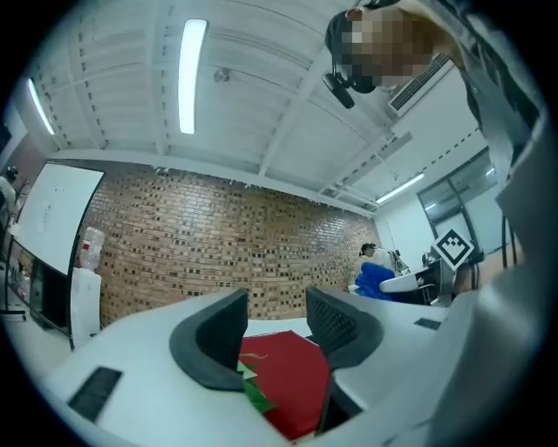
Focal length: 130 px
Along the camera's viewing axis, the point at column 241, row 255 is 1.81 metres out.
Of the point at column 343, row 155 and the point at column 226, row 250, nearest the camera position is the point at column 226, row 250.
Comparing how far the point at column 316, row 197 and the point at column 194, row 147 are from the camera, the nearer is the point at column 194, row 147.
